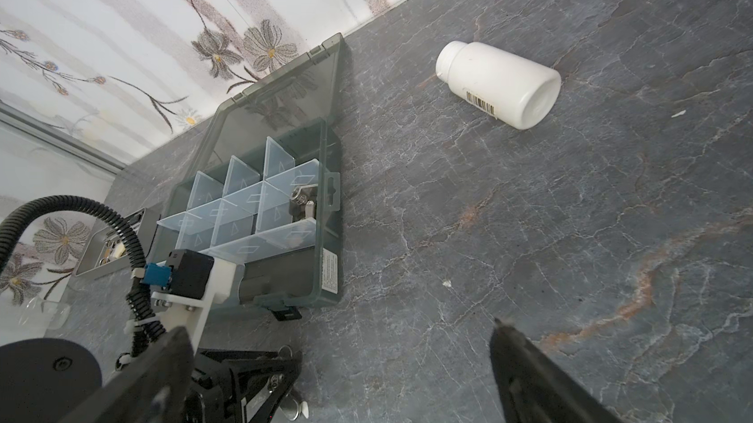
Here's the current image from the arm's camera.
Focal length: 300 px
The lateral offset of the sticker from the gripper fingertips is 0.3 inches left.
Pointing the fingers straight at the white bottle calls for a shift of 5.3 inches right and 1.5 inches up.
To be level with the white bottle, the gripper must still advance 7.8 inches.
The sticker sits 11.2 inches from the camera.
